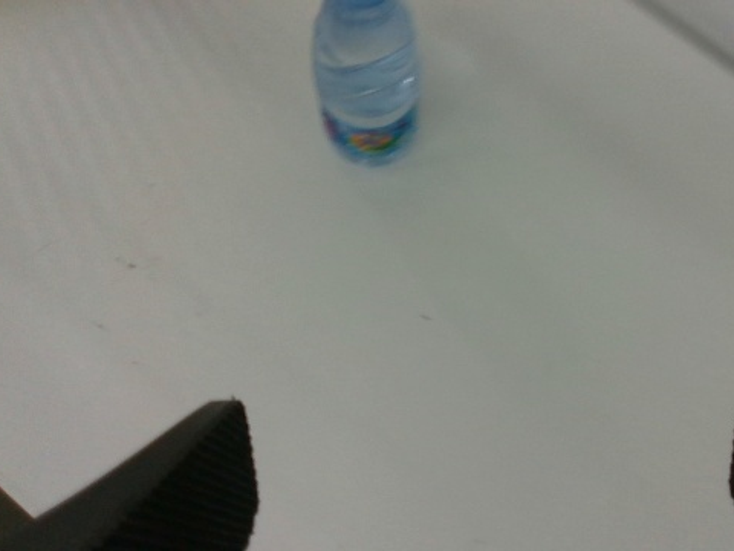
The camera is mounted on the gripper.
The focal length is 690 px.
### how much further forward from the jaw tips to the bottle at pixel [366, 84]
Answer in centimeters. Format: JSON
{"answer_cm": 31.4}

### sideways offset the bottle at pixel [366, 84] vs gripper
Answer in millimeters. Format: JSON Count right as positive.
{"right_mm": -66}

